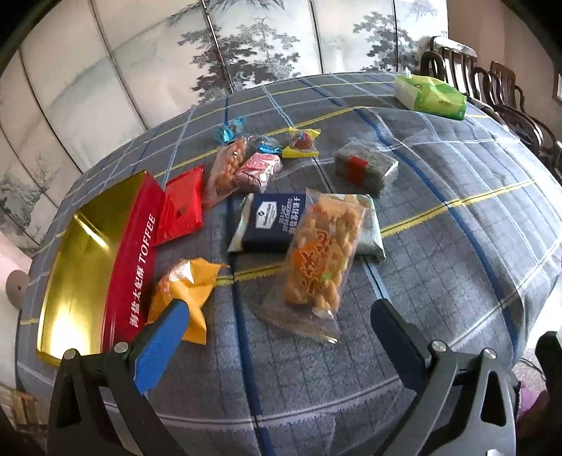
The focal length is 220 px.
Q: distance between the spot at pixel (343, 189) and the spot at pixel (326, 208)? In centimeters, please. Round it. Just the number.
7
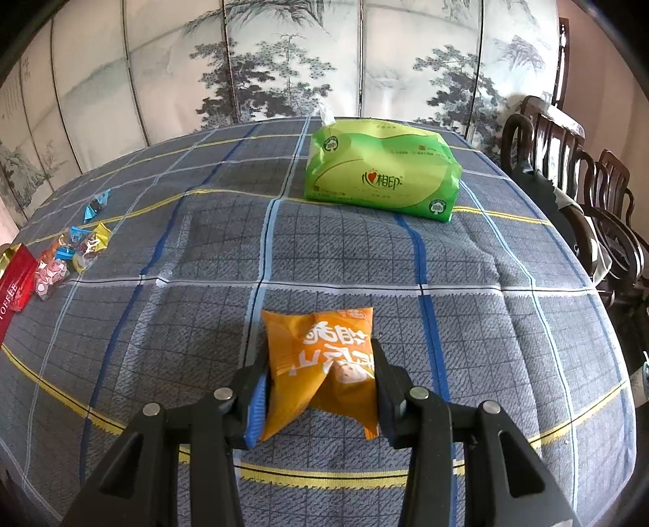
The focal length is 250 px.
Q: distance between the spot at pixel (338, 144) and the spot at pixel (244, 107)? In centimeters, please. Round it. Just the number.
87
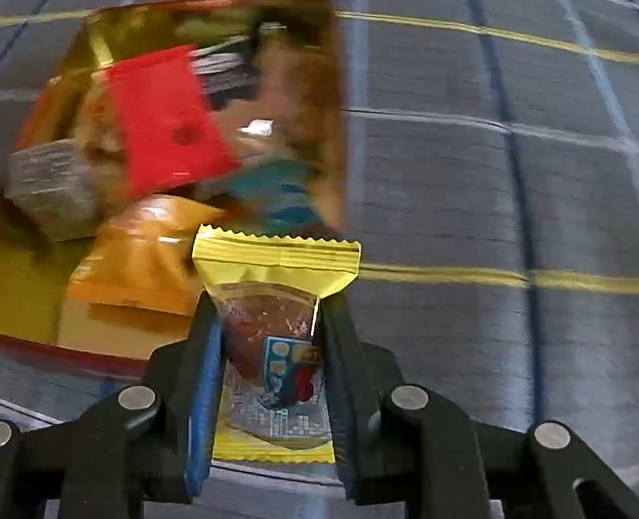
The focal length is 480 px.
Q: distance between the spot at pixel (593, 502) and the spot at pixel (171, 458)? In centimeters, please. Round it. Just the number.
7
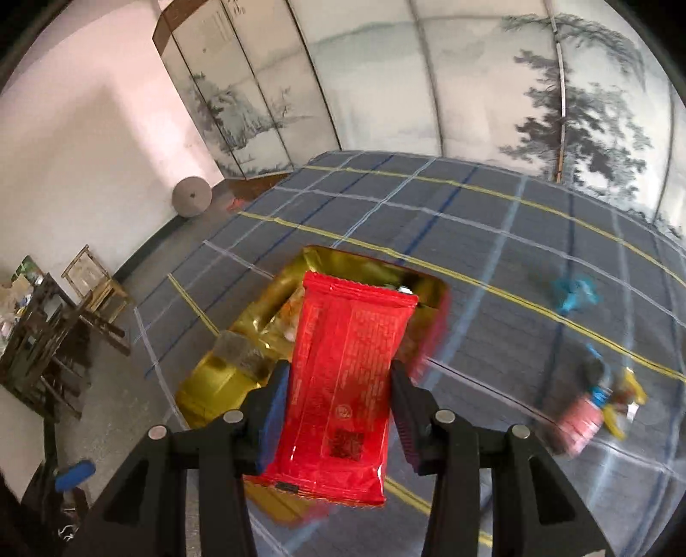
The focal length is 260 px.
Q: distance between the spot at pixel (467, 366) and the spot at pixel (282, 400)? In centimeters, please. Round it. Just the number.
18
